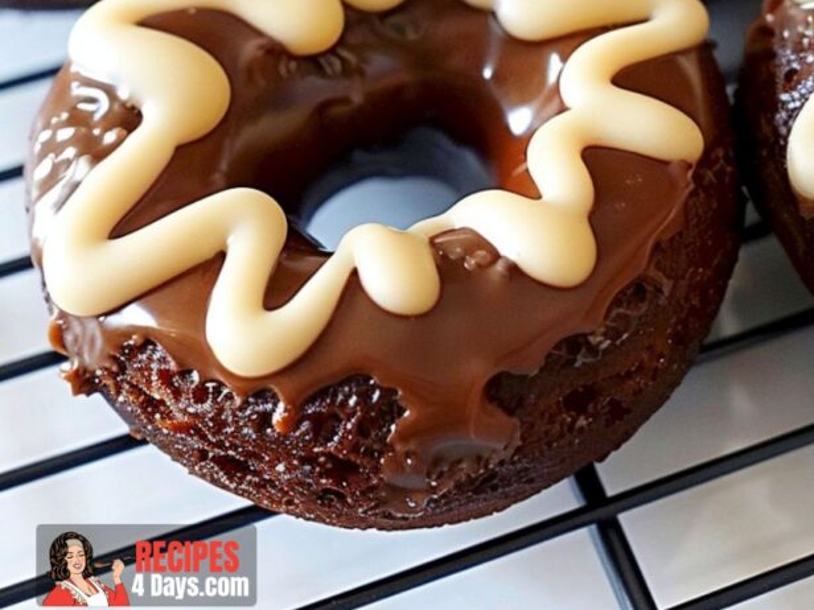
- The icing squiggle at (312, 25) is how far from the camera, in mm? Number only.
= 286
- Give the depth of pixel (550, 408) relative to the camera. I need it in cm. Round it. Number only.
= 27
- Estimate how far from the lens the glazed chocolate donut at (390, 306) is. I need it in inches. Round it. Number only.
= 10
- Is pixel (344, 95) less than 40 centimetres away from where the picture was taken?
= yes
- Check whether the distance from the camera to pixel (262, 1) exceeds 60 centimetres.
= no
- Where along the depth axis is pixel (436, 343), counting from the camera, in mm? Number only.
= 259
